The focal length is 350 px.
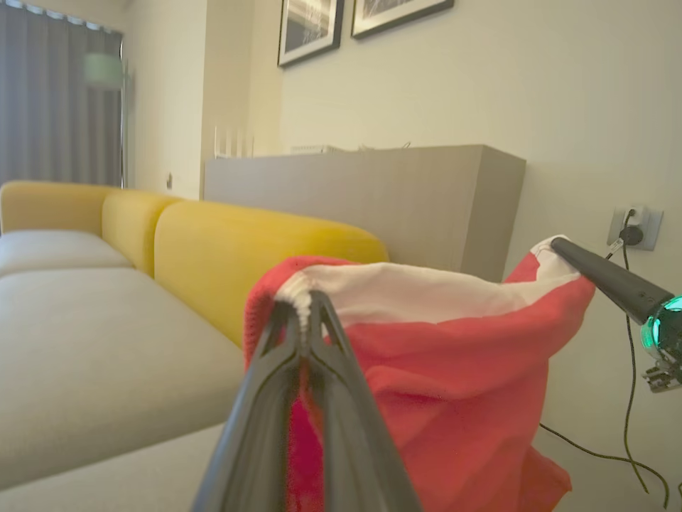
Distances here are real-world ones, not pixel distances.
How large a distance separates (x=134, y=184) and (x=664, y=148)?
10.559 ft

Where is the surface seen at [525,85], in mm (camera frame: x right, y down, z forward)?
(485, -450, 980)

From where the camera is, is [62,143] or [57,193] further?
[62,143]

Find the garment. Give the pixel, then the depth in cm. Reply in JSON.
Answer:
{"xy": [450, 384], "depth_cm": 13.8}

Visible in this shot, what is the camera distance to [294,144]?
5.564ft

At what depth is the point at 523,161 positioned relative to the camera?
96.8 cm

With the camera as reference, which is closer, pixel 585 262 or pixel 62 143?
pixel 585 262

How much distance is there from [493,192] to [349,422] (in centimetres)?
90.6

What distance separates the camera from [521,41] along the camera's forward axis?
985mm

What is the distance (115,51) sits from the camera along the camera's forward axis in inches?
118.95

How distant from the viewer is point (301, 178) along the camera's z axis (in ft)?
4.114

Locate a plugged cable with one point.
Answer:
(630, 395)

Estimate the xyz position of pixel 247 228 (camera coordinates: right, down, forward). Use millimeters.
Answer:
(-265, -78, 966)

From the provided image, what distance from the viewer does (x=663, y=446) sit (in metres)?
0.737

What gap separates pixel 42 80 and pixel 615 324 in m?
3.997

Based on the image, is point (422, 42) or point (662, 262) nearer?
point (662, 262)

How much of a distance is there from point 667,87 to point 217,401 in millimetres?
1136

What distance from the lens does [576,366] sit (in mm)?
876

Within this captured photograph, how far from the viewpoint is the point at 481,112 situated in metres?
1.065
